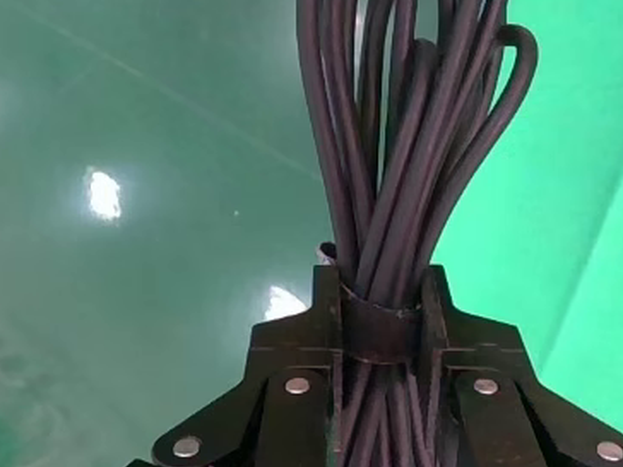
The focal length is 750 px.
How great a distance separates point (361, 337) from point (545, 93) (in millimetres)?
252

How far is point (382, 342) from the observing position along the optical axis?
5.94 inches

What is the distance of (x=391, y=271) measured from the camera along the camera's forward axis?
0.150m

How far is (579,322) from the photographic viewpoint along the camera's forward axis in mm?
383

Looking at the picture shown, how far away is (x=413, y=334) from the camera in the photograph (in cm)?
15.1

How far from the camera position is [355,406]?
15.3 cm

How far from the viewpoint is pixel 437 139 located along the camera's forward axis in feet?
0.468

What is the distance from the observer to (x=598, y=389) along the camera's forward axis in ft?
1.263

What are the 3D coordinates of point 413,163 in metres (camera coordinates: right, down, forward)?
(0.020, -0.013, 0.145)

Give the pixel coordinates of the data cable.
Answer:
[404, 45]

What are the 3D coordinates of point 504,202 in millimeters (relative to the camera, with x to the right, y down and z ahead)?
(102, -16, 393)

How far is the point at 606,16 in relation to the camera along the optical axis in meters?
0.333
